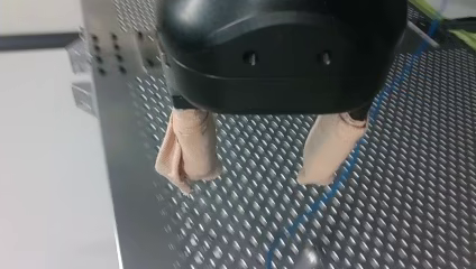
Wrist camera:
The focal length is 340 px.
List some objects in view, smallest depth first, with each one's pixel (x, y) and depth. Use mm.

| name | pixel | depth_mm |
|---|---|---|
| shiny metal object | [409, 197] | 443 |
| shiny metal object | [412, 26] | 787 |

